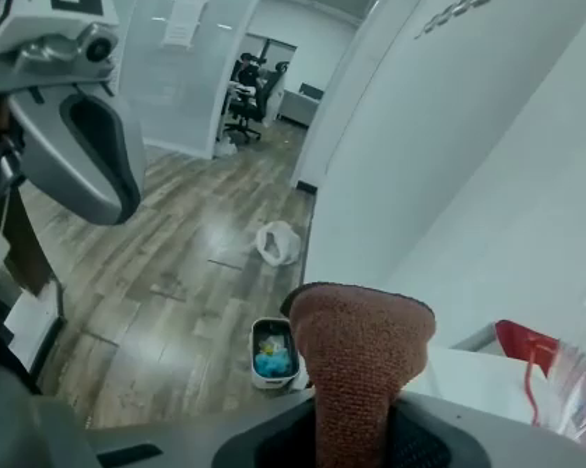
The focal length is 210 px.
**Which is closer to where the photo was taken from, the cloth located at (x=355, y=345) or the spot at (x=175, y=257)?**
The cloth located at (x=355, y=345)

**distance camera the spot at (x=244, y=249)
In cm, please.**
About 136.3 centimetres

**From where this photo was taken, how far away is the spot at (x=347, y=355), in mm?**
About 74 millimetres

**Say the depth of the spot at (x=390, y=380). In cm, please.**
About 6.6 centimetres

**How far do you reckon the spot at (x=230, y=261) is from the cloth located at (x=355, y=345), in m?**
About 1.244 metres

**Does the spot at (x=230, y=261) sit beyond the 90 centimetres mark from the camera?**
Yes

